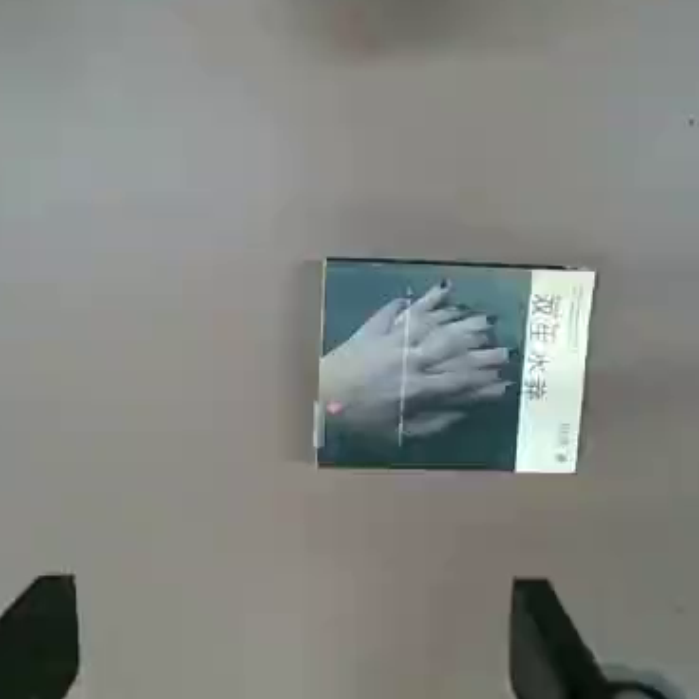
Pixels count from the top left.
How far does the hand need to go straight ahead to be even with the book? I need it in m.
0.425 m
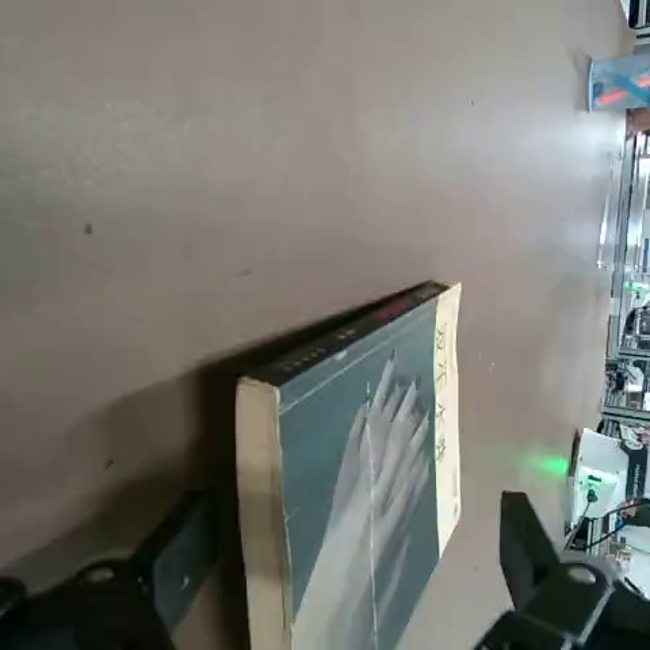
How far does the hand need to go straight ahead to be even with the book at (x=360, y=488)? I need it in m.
0.044 m
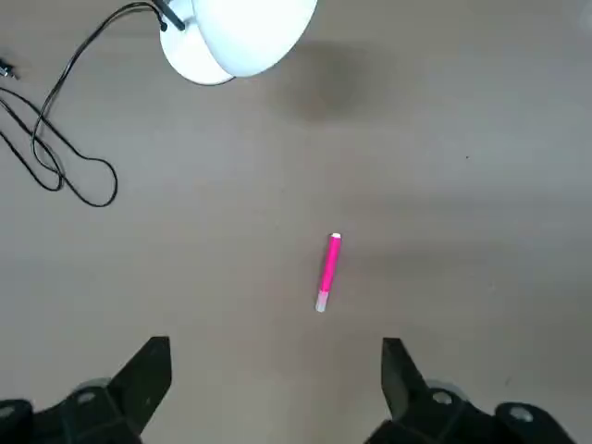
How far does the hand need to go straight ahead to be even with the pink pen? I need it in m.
0.419 m
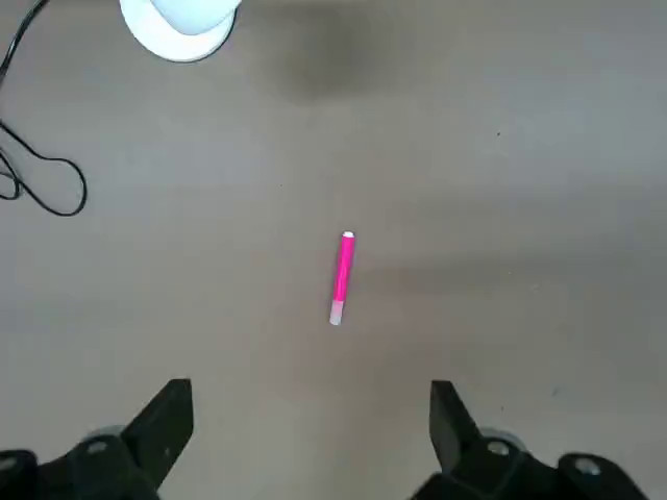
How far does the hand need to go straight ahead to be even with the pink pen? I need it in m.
0.403 m
